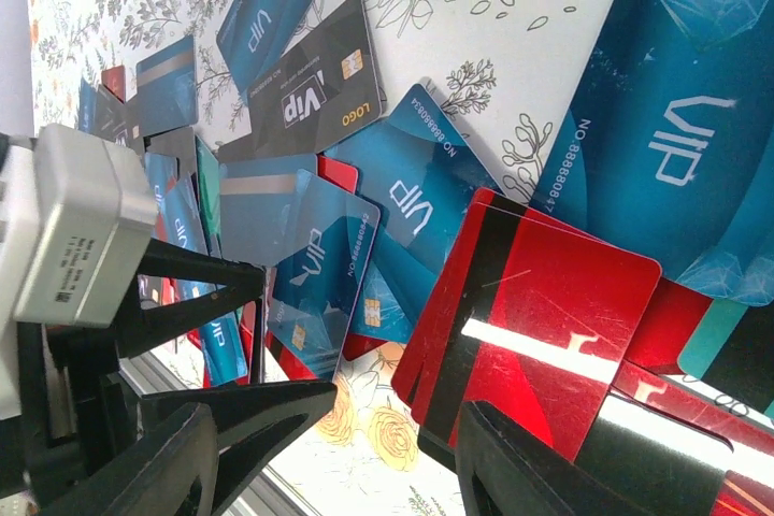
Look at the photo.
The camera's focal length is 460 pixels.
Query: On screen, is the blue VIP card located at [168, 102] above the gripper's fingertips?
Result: Yes.
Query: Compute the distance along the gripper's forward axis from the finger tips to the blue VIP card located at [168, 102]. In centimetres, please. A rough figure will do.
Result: Along the tool axis, the blue VIP card located at [168, 102] sits beyond the tool tip by 25 cm.
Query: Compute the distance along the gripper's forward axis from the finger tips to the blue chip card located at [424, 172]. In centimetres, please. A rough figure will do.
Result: Along the tool axis, the blue chip card located at [424, 172] sits beyond the tool tip by 9 cm.
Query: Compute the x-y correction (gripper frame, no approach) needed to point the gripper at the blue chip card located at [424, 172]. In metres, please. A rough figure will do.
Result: The sideways and vertical offset from the gripper's axis to the blue chip card located at [424, 172] is 0.03 m to the right and 0.03 m up.
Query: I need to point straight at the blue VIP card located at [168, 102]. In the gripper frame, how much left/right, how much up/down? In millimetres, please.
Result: To center the blue VIP card located at [168, 102] on the tool axis, the gripper moves 121 mm to the left and 36 mm up.
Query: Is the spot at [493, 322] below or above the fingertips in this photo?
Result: In the photo, the spot at [493, 322] is above the fingertips.
